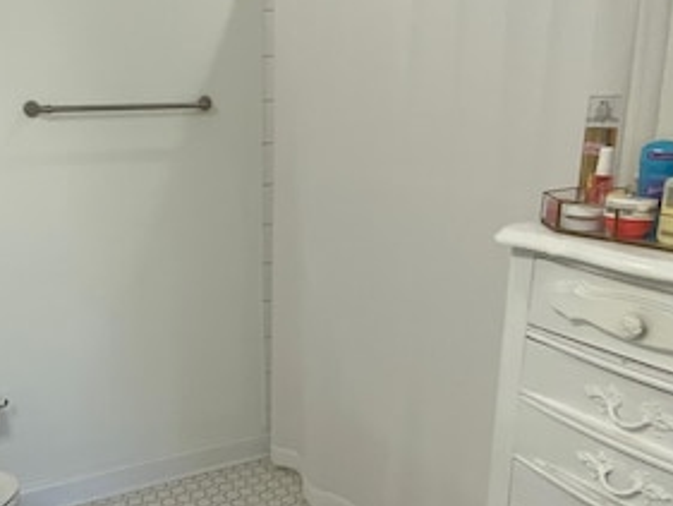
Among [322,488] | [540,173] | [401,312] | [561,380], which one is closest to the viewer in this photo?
[561,380]

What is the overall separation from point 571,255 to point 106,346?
1695 mm

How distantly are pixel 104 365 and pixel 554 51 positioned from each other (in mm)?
1651

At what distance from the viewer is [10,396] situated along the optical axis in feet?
7.06

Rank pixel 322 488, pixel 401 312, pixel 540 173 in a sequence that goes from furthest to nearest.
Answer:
pixel 322 488
pixel 401 312
pixel 540 173

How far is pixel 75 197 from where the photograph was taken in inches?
84.6

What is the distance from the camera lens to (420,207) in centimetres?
195

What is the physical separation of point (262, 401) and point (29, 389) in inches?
36.4

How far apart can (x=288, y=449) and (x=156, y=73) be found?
1.46 metres

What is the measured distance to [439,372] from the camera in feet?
6.46

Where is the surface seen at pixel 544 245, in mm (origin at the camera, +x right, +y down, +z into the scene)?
(288, -8, 1113)

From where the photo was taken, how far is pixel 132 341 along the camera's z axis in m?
2.37

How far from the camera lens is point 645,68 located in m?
1.47

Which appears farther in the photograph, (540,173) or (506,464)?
(540,173)

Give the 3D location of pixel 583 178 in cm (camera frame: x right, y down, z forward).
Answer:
(38, -12, 125)

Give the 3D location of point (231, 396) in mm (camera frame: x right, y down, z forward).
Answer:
(-417, 556, 2655)

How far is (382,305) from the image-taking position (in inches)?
83.6

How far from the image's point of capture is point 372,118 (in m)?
2.06

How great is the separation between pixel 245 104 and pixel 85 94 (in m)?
0.57

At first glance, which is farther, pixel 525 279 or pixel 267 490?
pixel 267 490

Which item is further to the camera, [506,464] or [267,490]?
[267,490]

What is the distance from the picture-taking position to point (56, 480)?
230cm

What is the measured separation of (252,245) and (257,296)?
20 cm
